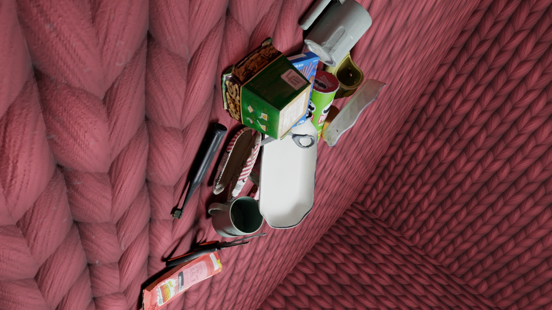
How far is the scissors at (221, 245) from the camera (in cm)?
86.8
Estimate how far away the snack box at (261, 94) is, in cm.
64.6
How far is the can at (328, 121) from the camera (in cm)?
115.0
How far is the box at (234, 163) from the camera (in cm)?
78.4
